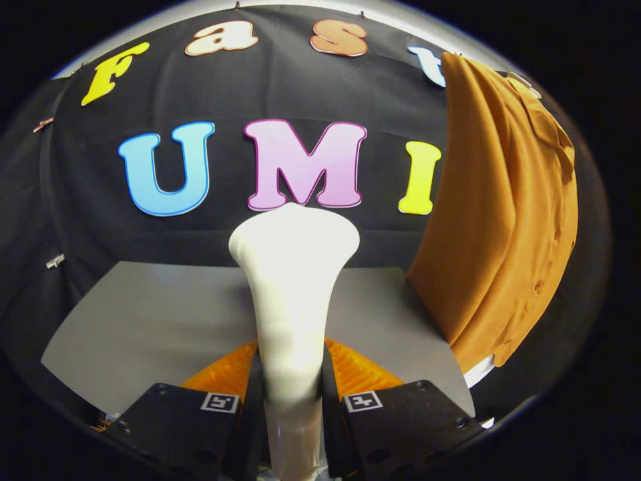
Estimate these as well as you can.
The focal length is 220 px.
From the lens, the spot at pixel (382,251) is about 86.0 cm away.
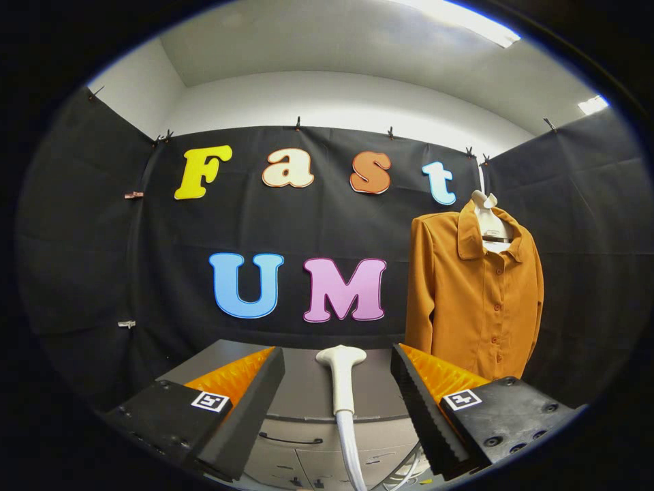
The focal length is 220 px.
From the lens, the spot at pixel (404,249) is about 98.3 cm away.
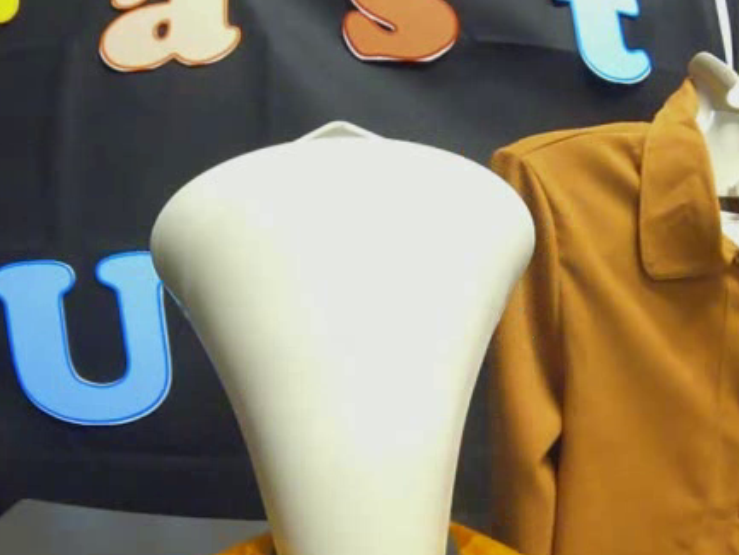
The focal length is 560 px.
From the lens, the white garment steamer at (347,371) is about 10.7 cm away.
